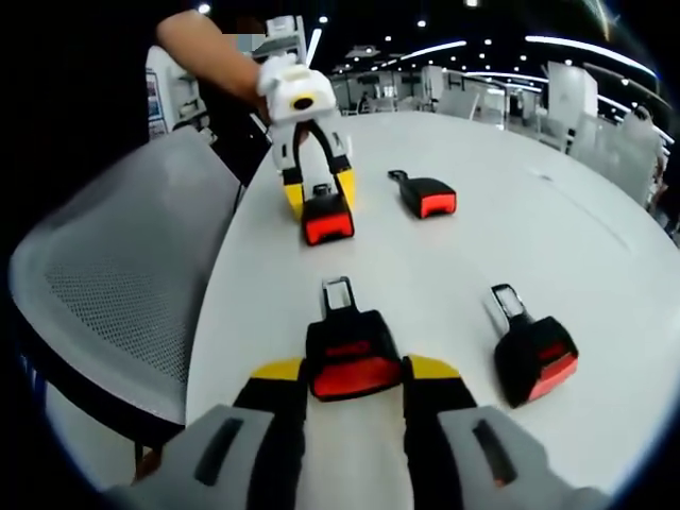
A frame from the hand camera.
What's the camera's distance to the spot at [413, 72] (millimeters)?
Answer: Roughly 4418 millimeters from the viewpoint.
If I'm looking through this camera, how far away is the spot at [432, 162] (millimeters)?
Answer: Maybe 408 millimeters.
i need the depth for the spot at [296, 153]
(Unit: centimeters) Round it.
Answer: Somewhere near 25 centimeters.
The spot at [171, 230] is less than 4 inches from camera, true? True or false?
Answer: false
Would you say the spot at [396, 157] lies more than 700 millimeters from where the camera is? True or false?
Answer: false
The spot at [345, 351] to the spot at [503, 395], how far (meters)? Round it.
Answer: Approximately 0.10 meters.
